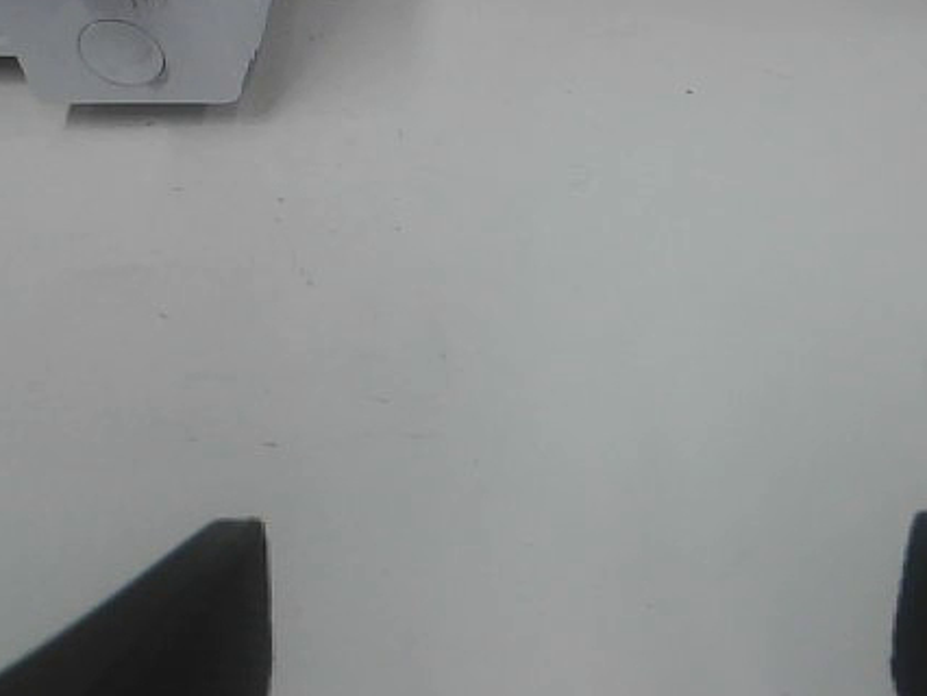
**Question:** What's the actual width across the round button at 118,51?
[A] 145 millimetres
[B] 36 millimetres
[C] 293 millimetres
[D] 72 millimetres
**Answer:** [B]

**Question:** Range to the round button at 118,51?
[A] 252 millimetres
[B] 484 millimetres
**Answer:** [B]

